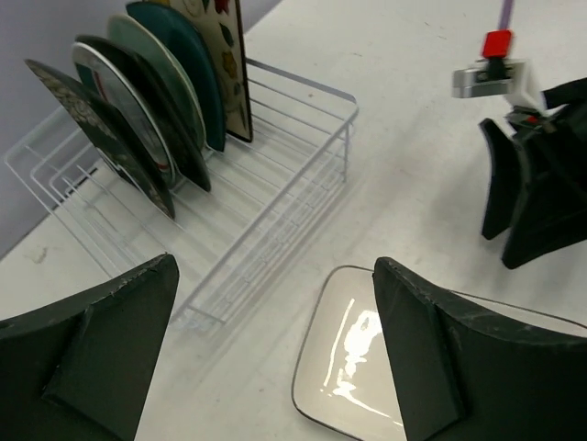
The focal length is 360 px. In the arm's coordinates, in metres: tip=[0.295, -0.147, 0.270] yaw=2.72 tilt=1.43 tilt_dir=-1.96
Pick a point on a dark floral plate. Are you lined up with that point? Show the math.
Dark floral plate: pixel (105, 126)
Going straight down, the gripper lands at: (331, 365)
Offset right in the image ≈ -0.204 m
Offset up in the image ≈ 0.210 m
Image right, in the arm's axes = (cos(yaw), sin(yaw)) = (cos(2.72), sin(2.72)) = (-0.912, 0.409)
Image up, in the arm's axes = (-sin(yaw), cos(yaw)) = (-0.409, -0.912)
Move = offset right · image right + offset up · image up = -0.204 · (-0.912, 0.409) + 0.210 · (-0.409, -0.912) = (0.100, -0.275) m
New position = tip + move = (0.295, -0.147) + (0.100, -0.275) = (0.395, -0.422) m
Length of the move = √(0.100² + (-0.275)²) = 0.293 m
Lined up (within 0.02 m)? 0.293 ≥ 0.02, so no
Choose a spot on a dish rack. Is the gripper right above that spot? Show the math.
Dish rack: pixel (251, 175)
Going straight down, the gripper lands at: (331, 365)
Offset right in the image ≈ -0.100 m
Offset up in the image ≈ 0.260 m
Image right, in the arm's axes = (cos(yaw), sin(yaw)) = (cos(2.72), sin(2.72)) = (-0.912, 0.409)
Image up, in the arm's axes = (-sin(yaw), cos(yaw)) = (-0.409, -0.912)
Move = offset right · image right + offset up · image up = -0.100 · (-0.912, 0.409) + 0.260 · (-0.409, -0.912) = (-0.015, -0.278) m
New position = tip + move = (0.295, -0.147) + (-0.015, -0.278) = (0.280, -0.425) m
Length of the move = √((-0.015)² + (-0.278)²) = 0.278 m
Lined up (within 0.02 m)? 0.278 ≥ 0.02, so no
